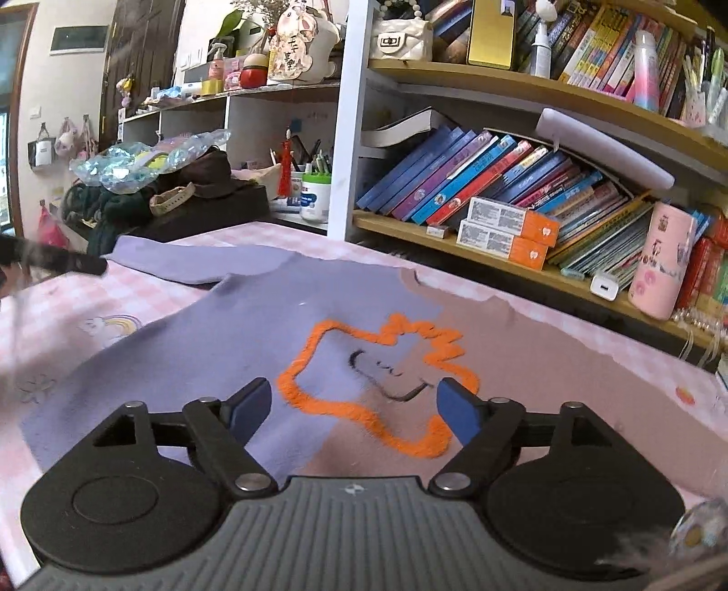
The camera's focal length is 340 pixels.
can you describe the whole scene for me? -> a two-tone purple and brownish-pink top with a fuzzy orange outline on it is spread out in front of a black gripper. behind it are shelves packed with books, a couple of orange and white boxes and a pink tumbler. off to the left there's a pile of dark items with shiny plastic on top, and a doorway further back.
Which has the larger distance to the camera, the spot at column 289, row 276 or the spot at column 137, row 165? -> The spot at column 137, row 165.
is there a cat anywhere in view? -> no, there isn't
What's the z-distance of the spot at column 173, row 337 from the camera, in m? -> 0.264 meters.
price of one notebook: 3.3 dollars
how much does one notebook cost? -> one notebook costs 3.3 dollars.
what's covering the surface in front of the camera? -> it's covered with a pink and white checked cloth.
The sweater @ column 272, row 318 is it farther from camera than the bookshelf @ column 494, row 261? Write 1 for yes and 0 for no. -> 0
